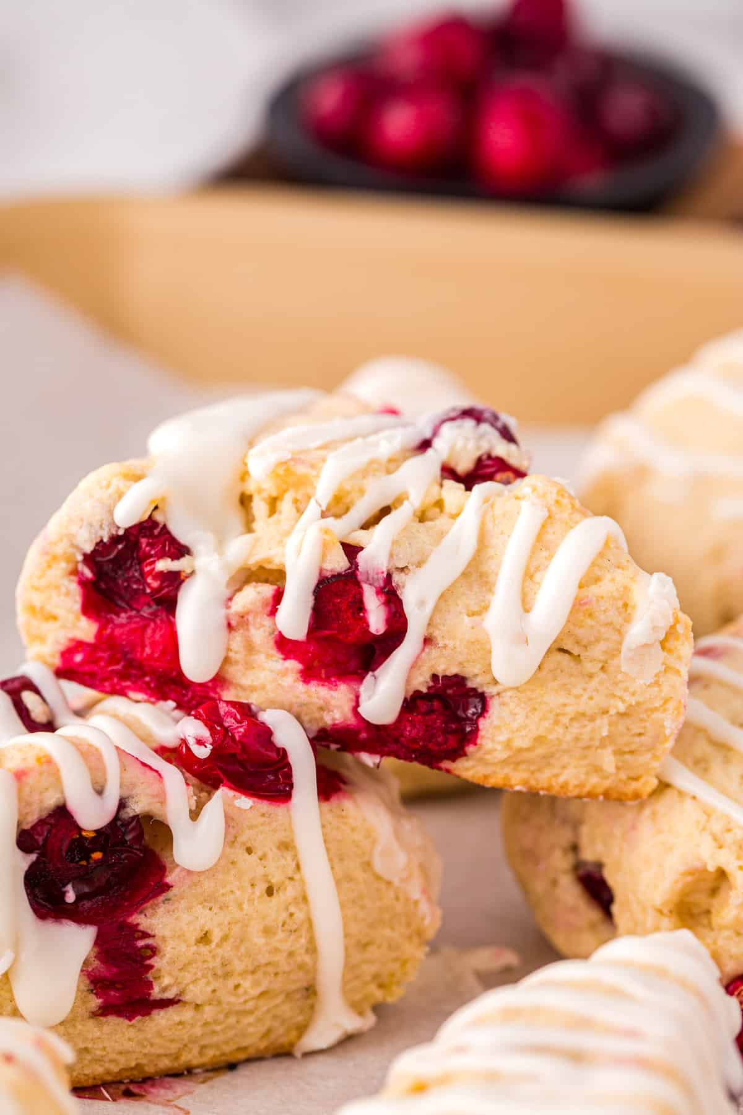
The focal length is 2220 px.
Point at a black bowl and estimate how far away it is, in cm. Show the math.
Location: (592, 193)
Edges: (271, 153), (712, 146)
Size in the image = √((712 - 271)² + (153 - 146)²) = 441 px
Real size ≈ 10.1 cm
Depth = focal length · real size / size in the image = 2220 · 10.1 / 441 = 50.8 cm
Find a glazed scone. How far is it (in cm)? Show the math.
Location: (369, 593)
Edges: (51, 521), (686, 666)
Size in the image = √((686 - 51)² + (666 - 521)²) = 651 px
Real size ≈ 7.6 cm
Depth = focal length · real size / size in the image = 2220 · 7.6 / 651 = 25.9 cm
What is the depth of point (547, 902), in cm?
28.9
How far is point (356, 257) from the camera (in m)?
0.471
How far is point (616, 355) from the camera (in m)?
0.459
